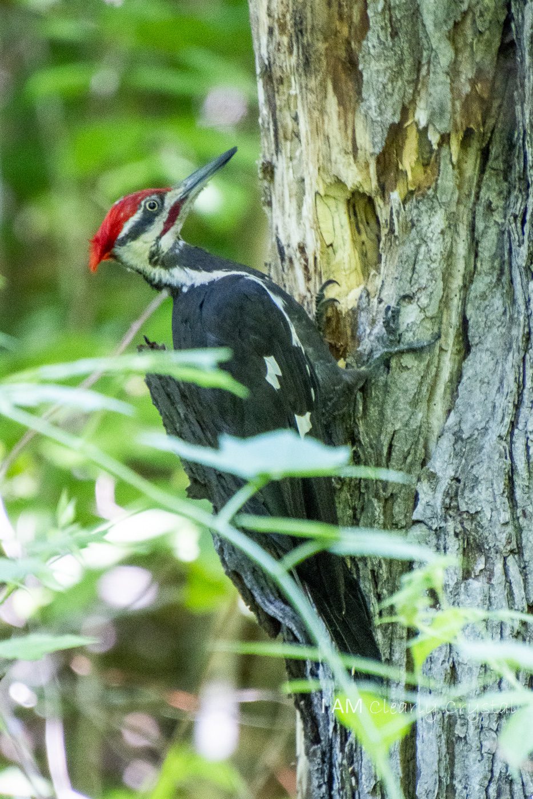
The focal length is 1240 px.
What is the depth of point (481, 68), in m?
0.978
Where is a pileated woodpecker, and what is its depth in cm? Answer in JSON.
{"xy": [253, 363], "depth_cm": 107.2}
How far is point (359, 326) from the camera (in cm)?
108.1
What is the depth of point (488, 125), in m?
0.988
